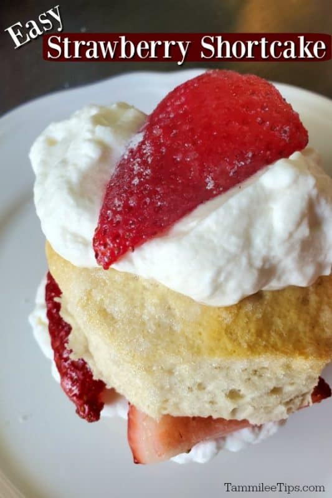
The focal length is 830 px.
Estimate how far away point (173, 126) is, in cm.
13.7
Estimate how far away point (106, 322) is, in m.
0.136
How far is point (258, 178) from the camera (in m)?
0.131
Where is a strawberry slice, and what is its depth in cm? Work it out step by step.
Pixel: (194, 155)
Edge pixels: (93, 239), (276, 90)
Apparent size = sqrt((276 - 93)^2 + (239 - 90)^2) = 236 px
Physical size: about 3.8 cm
Distance from the camera = focal length * physical size / apparent size = 830 * 3.8 / 236 = 13.4 cm
